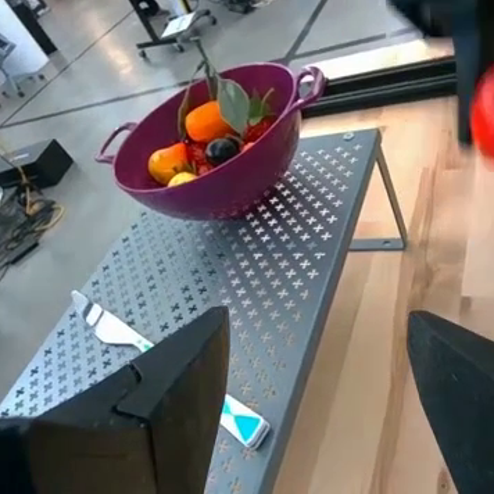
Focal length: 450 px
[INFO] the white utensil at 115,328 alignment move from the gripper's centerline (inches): 5 to the left, 4 down
